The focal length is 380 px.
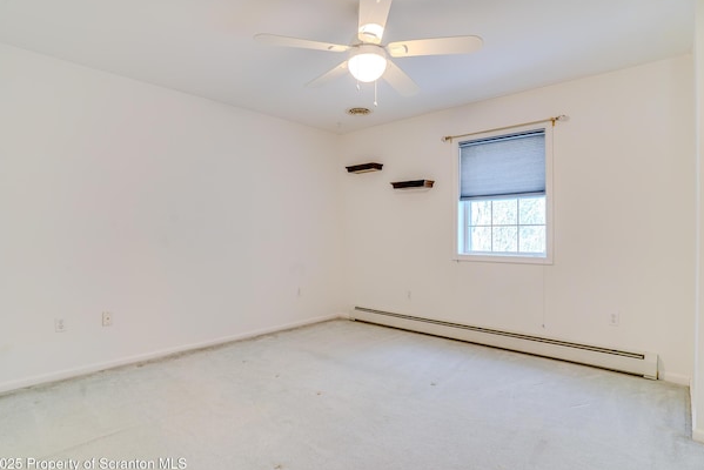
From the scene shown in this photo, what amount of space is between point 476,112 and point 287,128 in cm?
226

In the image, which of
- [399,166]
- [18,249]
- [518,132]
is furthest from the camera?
[399,166]

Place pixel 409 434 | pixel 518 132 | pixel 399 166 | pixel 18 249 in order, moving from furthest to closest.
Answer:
pixel 399 166 → pixel 518 132 → pixel 18 249 → pixel 409 434

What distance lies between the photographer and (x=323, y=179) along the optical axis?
5235 millimetres

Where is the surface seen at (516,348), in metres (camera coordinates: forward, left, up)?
(3.74, -1.63, -1.12)

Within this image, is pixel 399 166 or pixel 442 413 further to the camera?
pixel 399 166

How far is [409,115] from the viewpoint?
15.0 ft

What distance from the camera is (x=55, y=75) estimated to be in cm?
305

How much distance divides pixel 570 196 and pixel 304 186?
10.00 feet

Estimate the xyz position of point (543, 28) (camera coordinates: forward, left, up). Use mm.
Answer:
(2580, -1309, 1409)

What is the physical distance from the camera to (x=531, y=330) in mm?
3698

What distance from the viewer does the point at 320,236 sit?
17.0 feet

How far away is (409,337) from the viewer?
4.30 meters

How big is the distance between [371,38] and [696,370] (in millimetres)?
2636

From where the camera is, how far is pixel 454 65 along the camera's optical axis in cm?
312

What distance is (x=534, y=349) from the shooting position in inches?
143

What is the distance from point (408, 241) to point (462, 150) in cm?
124

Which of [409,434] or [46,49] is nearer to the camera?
[409,434]

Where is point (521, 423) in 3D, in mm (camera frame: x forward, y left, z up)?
(2332, -1047, -1166)

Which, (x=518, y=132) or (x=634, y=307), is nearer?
(x=634, y=307)

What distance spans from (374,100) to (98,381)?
11.6 ft

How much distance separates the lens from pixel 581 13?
2.39 m

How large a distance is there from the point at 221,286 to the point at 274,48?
8.06 ft
